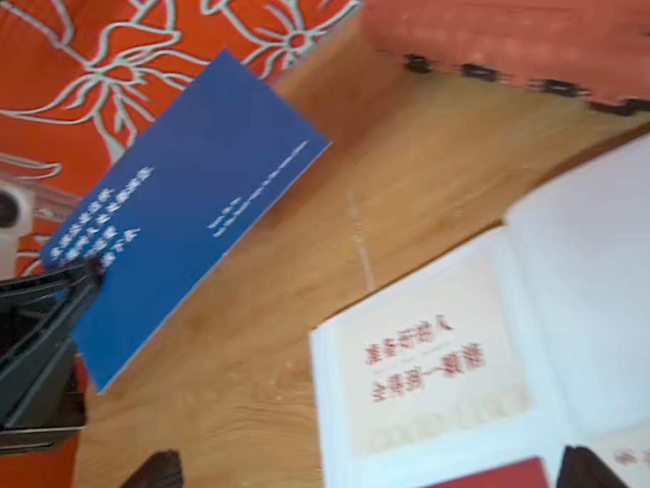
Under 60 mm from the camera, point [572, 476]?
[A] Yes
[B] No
[B]
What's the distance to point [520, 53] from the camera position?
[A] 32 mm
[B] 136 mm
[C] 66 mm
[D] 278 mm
[D]
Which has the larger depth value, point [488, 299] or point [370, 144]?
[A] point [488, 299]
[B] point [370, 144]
[B]
